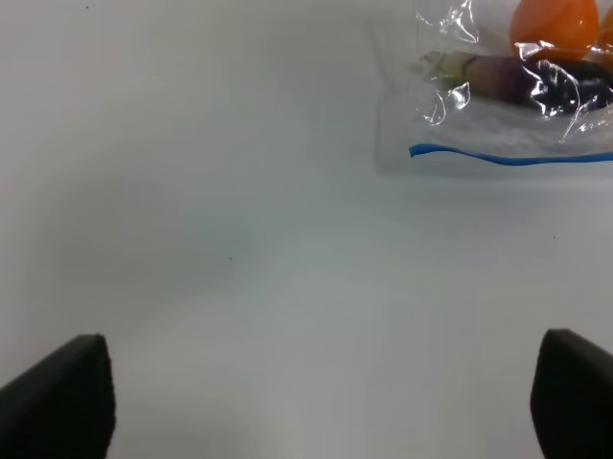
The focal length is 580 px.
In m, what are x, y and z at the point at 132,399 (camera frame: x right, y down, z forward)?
(-0.120, 0.111, 0.391)

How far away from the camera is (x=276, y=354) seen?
416 mm

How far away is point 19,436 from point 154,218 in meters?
0.387

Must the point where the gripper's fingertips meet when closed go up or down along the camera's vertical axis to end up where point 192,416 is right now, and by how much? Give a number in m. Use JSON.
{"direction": "down", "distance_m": 0.092}

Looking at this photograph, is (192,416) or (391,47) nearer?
(192,416)

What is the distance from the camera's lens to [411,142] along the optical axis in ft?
1.733

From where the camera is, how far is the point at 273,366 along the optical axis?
410 millimetres

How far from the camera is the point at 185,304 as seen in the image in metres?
0.430

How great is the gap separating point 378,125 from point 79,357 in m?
0.459

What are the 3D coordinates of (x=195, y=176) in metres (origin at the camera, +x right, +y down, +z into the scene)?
(-0.097, -0.048, 0.487)

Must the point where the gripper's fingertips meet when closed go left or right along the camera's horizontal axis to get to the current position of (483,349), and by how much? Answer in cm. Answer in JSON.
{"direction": "right", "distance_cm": 12.2}

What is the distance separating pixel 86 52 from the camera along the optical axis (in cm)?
55.2

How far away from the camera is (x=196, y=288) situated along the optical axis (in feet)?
1.435

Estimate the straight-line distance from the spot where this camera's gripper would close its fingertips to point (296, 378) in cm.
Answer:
29.3

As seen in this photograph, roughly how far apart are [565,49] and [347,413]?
38.1cm

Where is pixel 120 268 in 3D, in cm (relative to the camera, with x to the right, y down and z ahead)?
(-14.4, 2.6, 43.9)

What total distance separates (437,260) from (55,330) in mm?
291

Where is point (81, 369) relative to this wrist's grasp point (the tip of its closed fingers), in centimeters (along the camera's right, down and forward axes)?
(-4.6, -0.5, -1.6)

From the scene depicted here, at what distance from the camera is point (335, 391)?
404mm

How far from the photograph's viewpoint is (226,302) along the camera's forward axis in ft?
1.425

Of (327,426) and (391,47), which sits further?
(391,47)

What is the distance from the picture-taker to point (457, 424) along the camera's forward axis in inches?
15.57

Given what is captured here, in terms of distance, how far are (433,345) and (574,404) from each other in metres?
0.327

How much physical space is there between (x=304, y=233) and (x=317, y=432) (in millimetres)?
157
